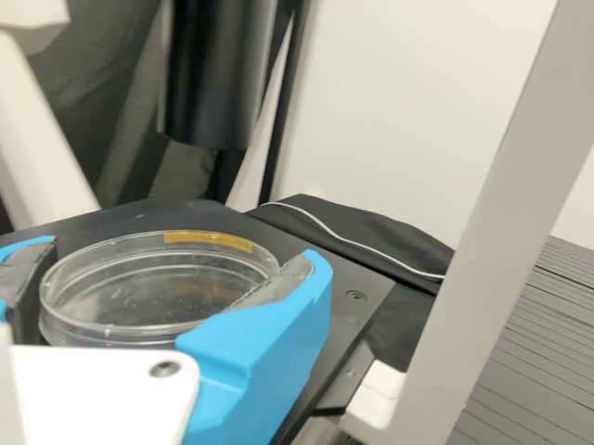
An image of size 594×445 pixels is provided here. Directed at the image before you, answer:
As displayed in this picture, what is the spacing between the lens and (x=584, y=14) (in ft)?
0.372

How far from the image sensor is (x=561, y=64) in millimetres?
119

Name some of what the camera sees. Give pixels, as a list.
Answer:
- clear petri dish [139,278]

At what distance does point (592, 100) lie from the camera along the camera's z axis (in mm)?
117
